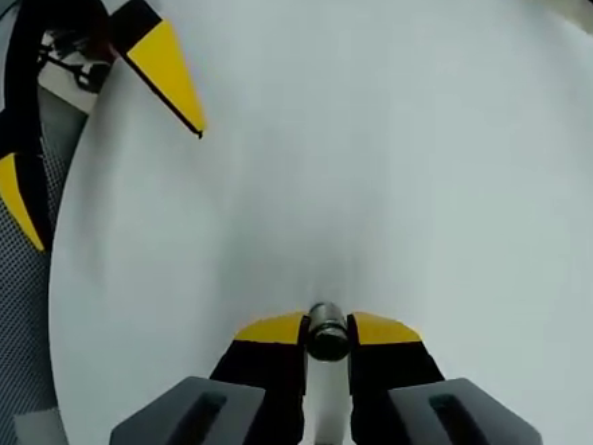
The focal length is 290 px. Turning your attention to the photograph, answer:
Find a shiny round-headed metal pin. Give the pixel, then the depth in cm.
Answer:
(327,332), 9.8 cm

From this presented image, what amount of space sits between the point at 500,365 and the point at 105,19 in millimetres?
286

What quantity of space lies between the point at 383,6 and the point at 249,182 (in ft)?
0.631

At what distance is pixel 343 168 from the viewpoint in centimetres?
15.7

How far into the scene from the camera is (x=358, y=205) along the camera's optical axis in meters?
0.153

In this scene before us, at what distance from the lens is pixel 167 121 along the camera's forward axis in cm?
16.6

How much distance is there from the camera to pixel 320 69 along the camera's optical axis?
6.72 inches

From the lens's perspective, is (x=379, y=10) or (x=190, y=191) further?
(x=379, y=10)

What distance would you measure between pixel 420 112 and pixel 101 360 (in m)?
0.267

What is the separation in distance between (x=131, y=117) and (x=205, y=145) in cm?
6.9

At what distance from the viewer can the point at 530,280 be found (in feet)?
0.459

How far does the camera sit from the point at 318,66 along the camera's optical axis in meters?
0.171

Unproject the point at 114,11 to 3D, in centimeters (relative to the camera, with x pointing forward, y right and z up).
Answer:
(7.7, -8.1, 8.6)

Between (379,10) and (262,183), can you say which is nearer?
(262,183)

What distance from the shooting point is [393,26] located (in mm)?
179

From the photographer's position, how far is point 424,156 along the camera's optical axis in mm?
157

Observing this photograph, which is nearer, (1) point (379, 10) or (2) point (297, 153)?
(2) point (297, 153)

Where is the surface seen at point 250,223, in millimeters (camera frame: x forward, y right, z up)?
(152, -25, -1)
